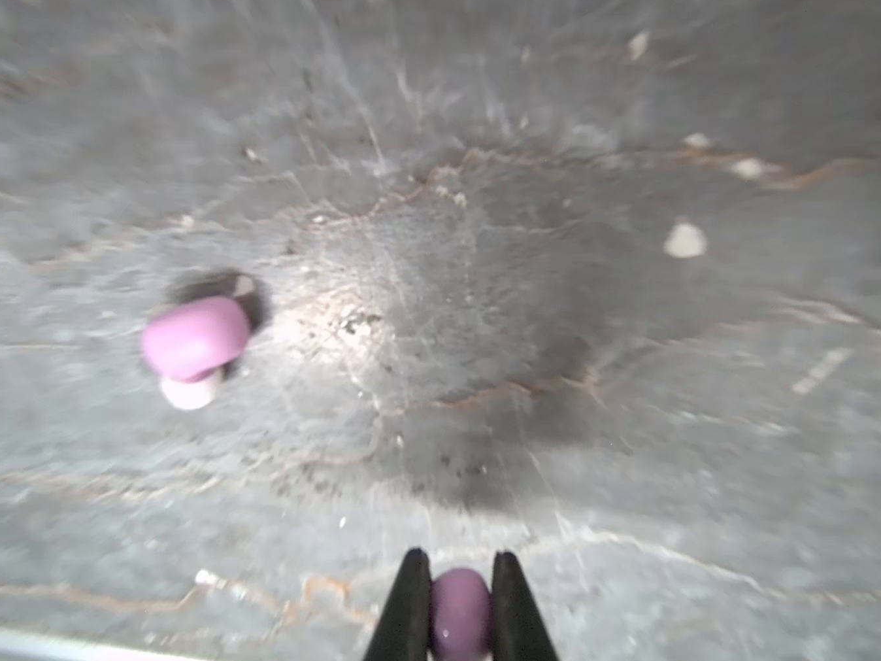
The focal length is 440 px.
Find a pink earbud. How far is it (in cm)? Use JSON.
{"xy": [198, 338], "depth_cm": 9.3}
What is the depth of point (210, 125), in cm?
9.0
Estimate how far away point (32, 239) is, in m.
0.100
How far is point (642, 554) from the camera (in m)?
0.123
